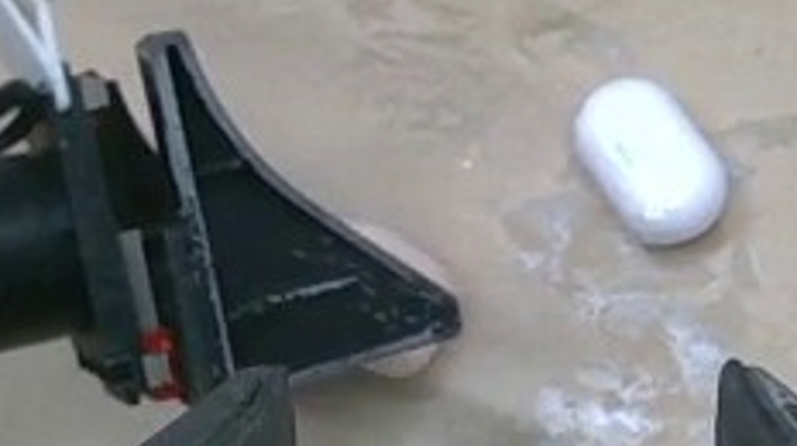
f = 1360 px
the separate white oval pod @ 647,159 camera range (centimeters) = 46.3
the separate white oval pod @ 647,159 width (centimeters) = 3.9
